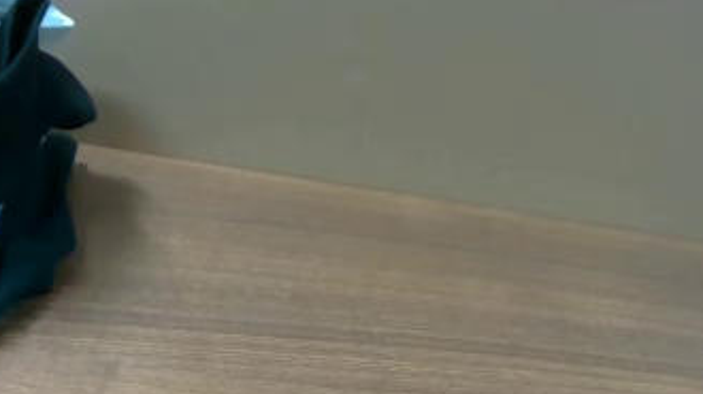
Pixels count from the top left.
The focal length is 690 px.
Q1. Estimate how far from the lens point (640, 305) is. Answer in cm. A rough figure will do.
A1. 53 cm.

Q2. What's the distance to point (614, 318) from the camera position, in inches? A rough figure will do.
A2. 20 in.

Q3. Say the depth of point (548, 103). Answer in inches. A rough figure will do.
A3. 24 in.

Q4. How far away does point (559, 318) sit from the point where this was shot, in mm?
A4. 484 mm.

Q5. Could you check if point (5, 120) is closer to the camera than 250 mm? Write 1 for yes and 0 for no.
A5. 0

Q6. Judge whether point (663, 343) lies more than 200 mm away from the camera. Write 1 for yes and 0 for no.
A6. 1

